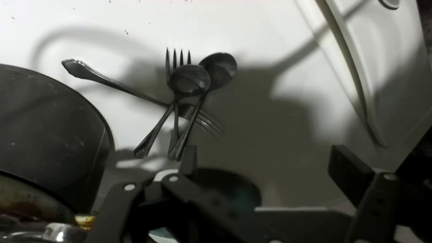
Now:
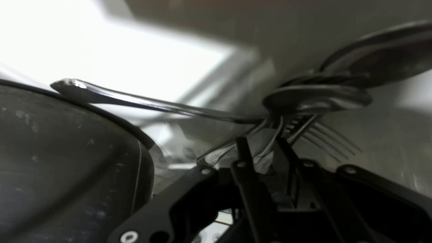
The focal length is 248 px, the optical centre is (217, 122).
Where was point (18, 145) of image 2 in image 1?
[47, 96]
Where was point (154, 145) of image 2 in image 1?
[111, 135]
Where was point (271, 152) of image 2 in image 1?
[186, 138]
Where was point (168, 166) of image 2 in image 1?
[117, 163]
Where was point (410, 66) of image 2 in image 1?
[227, 70]
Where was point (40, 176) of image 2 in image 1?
[56, 112]
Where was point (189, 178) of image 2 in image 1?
on the gripper
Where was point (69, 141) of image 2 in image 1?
[70, 103]
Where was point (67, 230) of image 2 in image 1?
[65, 141]
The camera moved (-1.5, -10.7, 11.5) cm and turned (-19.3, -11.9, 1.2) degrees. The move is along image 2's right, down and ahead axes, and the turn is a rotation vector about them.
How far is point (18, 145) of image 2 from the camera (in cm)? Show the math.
Same point in image 1: (47, 96)
Lens distortion: small
Corrected for the turn = (47, 96) rotated by (19.3, 11.9, -1.2) degrees = (102, 16)
Disparity in y = 16 − 145 = -129 px
Pixels from centre = 16 − 122 = -106 px
Depth = (focal length × move down − pixels from centre × move ahead) ÷ disparity = (248 × (-10.7) − (-106) × 11.5) ÷ (-129) = (-2653.6 − (-1219)) ÷ (-129) = -1434.6 ÷ (-129) = 11.1 cm
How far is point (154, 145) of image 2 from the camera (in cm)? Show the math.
Same point in image 1: (111, 135)
Lens distortion: small
Corrected for the turn = (111, 135) rotated by (19.3, 11.9, -1.2) degrees = (165, 53)
Disparity in y = 53 − 145 = -92 px
Pixels from centre = 53 − 122 = -69 px
Depth = (focal length × move down − pixels from centre × move ahead) ÷ disparity = (248 × (-10.7) − (-69) × 11.5) ÷ (-92) = (-2653.6 − (-793.5)) ÷ (-92) = -1860.1 ÷ (-92) = 20.2 cm
